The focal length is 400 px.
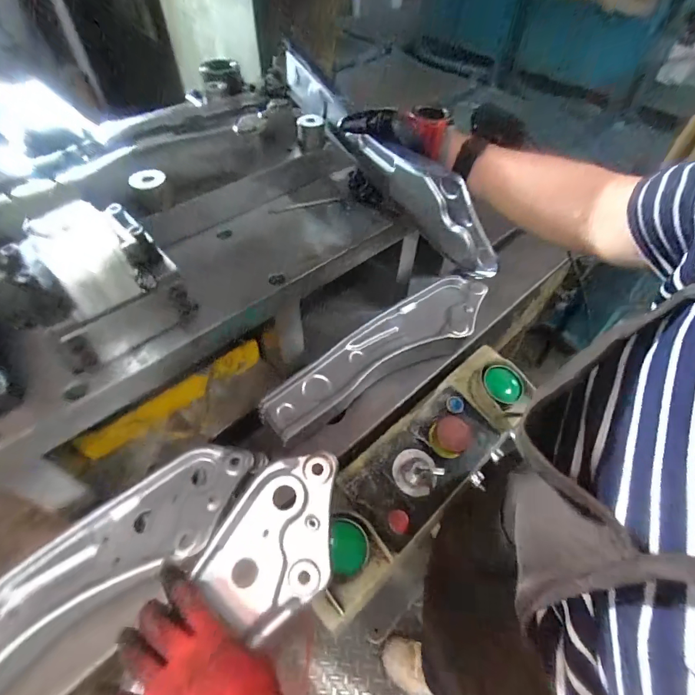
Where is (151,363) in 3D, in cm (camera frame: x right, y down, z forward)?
(-20.9, 1.7, 42.1)

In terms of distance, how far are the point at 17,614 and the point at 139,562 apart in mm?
123

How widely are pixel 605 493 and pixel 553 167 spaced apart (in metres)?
0.383

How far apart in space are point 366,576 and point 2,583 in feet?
1.368

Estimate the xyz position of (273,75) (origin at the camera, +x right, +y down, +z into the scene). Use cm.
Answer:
(-13.5, -49.8, 72.5)

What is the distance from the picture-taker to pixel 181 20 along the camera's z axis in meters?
1.152

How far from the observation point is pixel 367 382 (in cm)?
64.5

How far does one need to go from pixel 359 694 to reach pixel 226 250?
113.8 cm

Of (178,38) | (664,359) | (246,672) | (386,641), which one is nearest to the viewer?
(664,359)

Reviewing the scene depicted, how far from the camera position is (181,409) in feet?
1.894

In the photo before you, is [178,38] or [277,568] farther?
[178,38]

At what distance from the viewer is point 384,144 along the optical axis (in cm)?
52.7

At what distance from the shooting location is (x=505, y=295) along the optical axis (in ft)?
2.953

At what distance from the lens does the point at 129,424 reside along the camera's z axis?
0.538 m

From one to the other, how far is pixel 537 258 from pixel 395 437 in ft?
1.696

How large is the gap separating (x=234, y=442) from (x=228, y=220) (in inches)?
12.57

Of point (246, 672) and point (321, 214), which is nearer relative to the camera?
point (246, 672)

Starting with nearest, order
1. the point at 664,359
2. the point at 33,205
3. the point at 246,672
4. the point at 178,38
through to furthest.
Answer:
the point at 664,359, the point at 246,672, the point at 33,205, the point at 178,38

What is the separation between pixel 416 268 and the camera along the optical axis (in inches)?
28.50

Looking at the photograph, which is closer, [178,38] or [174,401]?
[174,401]

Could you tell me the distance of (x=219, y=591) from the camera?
38.0cm

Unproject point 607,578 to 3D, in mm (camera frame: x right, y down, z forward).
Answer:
(131, 116, 199)

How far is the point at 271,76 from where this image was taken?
2.408 ft
